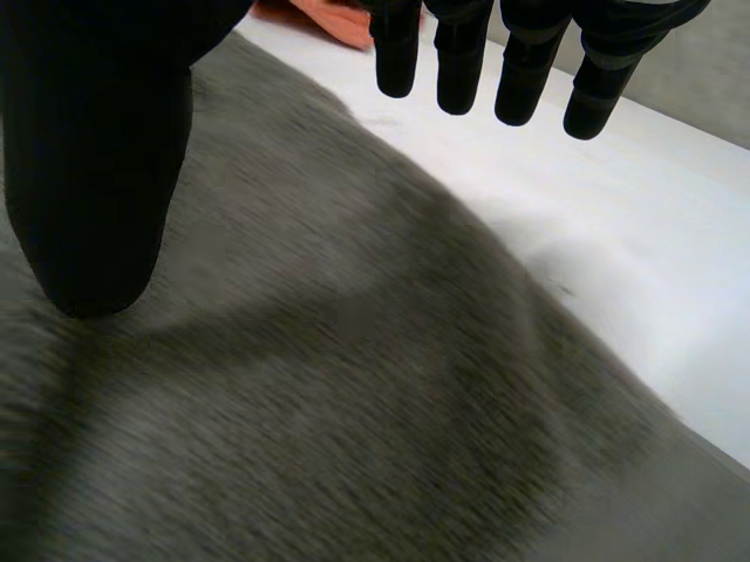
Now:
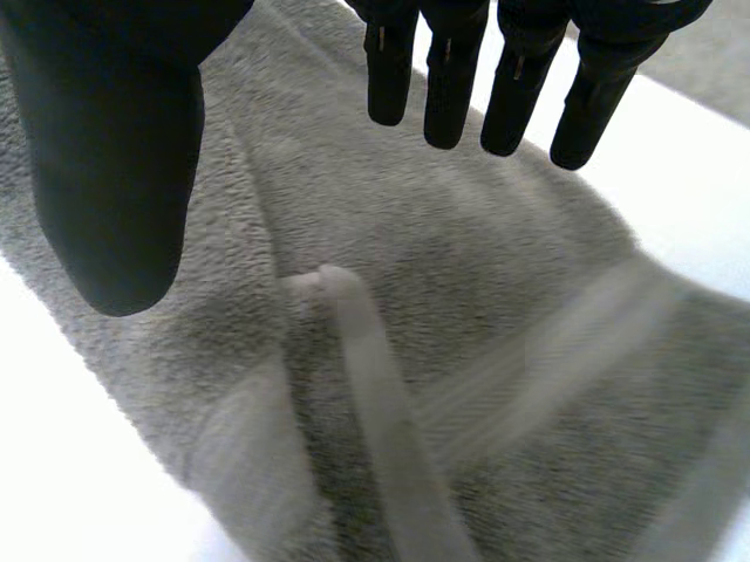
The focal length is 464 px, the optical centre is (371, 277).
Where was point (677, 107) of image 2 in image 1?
out of view
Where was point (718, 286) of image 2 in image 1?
out of view
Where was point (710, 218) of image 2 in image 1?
out of view
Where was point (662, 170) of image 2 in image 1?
out of view
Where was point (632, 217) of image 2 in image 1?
out of view
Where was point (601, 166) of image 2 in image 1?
out of view
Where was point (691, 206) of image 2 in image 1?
out of view
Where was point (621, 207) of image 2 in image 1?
out of view
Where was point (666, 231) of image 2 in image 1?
out of view
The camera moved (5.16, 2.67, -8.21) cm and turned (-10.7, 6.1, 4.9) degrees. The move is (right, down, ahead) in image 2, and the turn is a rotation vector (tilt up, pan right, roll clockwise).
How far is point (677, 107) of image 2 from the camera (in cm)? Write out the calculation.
Match in image 1: out of view, so can't triangulate
Depth ≈ 47.3 cm
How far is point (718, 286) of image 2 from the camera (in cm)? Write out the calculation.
Match in image 1: out of view, so can't triangulate
Depth ≈ 27.2 cm
